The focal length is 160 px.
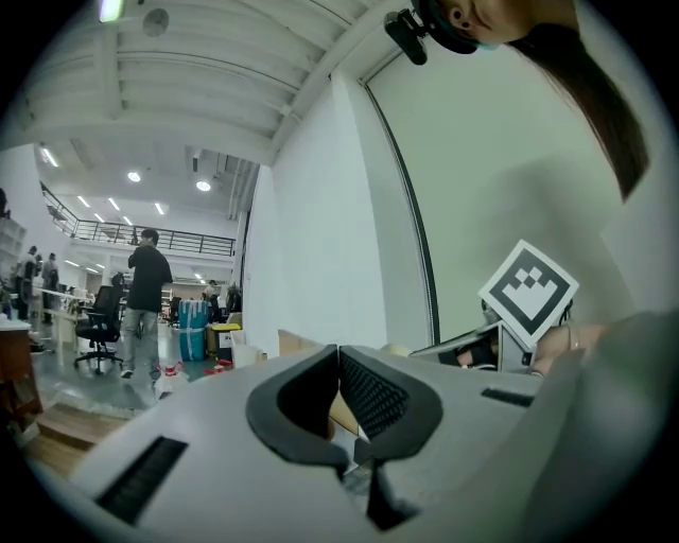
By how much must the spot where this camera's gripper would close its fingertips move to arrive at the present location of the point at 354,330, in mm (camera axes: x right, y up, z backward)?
(31, -97, -268)

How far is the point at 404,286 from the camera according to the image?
38.8 centimetres

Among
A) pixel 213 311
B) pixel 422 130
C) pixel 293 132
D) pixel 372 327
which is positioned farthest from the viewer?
pixel 213 311

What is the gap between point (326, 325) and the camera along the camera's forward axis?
1.616 ft

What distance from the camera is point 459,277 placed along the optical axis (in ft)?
1.285

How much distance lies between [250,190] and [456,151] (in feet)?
20.040

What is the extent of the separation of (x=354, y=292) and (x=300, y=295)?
0.345 metres

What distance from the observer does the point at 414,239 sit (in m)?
0.494

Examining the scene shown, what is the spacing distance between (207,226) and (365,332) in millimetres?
7448

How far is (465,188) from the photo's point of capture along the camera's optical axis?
0.383m

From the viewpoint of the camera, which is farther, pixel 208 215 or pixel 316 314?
pixel 208 215

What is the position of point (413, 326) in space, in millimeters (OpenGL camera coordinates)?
(194, -149, -384)

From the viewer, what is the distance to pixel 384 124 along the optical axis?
0.623 meters

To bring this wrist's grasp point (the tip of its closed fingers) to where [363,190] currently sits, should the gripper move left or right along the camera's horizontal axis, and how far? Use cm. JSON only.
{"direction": "right", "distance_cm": 5.7}

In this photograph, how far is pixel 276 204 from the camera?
47.46 inches

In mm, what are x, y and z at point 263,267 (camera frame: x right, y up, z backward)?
(-634, 14, -1276)

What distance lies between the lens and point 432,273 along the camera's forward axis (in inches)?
17.97

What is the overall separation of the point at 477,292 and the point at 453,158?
0.438 meters

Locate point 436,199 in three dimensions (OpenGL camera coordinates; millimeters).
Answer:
(321, 230, -455)

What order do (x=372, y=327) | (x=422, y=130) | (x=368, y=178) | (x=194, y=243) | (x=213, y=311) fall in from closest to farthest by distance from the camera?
1. (x=372, y=327)
2. (x=368, y=178)
3. (x=422, y=130)
4. (x=213, y=311)
5. (x=194, y=243)

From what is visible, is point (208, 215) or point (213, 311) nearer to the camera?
point (213, 311)

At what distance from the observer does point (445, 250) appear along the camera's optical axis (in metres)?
0.430

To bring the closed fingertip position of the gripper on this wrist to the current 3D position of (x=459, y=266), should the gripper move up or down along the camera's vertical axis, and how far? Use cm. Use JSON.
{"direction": "up", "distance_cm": 6.1}

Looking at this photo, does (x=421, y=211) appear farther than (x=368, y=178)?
Yes

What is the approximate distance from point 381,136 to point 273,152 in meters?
1.521

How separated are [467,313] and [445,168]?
0.470m

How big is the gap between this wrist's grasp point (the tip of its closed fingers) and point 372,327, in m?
0.243
